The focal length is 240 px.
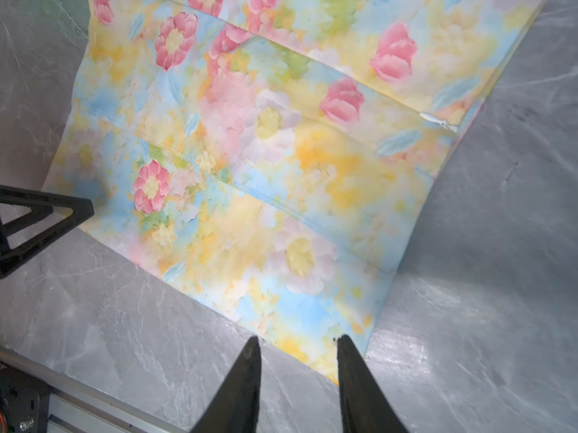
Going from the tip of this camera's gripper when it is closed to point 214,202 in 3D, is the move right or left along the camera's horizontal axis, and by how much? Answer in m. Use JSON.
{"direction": "left", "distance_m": 0.066}

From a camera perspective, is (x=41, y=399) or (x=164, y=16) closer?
(x=164, y=16)

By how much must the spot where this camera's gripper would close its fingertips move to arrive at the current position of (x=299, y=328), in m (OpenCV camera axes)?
(0.005, 0.032, 0.092)

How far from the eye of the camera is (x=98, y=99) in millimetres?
260

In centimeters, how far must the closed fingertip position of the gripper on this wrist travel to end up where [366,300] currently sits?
9.5

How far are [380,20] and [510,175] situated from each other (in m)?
0.127

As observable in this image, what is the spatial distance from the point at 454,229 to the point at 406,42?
0.121m

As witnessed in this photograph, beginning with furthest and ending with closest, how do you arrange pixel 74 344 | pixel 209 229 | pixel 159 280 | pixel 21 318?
1. pixel 21 318
2. pixel 74 344
3. pixel 159 280
4. pixel 209 229

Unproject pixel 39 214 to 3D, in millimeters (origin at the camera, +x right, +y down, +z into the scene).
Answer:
(-265, -2, 269)

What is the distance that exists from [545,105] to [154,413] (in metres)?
0.392

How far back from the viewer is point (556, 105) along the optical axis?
0.457ft

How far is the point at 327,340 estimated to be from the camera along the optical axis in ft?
0.597

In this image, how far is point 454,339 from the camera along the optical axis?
0.160 metres

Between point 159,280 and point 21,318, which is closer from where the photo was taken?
point 159,280

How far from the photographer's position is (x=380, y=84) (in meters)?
0.161

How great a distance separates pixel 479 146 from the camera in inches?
5.99

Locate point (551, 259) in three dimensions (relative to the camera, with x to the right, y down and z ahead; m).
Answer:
(0.160, 0.025, 0.142)

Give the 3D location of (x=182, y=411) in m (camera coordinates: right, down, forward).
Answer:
(-0.098, 0.170, 0.235)

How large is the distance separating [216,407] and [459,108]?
7.48 inches

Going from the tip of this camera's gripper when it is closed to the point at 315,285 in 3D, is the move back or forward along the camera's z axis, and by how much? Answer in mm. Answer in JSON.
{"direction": "forward", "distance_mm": 83}

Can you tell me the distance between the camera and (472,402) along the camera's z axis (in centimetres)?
15.7

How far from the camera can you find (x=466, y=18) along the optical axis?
5.90 inches

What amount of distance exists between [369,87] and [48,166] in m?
0.359

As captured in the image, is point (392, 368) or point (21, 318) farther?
point (21, 318)

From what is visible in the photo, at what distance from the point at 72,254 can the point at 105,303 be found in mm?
68

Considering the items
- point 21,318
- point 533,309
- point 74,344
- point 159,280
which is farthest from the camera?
point 21,318

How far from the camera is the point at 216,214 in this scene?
20.9cm
